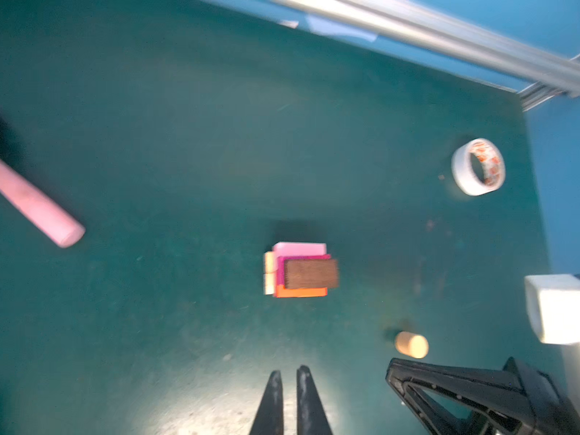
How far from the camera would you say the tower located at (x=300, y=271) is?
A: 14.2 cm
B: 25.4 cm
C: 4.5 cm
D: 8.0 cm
B
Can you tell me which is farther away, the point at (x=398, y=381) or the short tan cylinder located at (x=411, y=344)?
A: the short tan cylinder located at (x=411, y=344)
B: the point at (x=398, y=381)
A
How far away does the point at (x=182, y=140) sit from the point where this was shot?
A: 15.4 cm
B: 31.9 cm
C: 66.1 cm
B
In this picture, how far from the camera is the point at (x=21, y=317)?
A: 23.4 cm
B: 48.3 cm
A
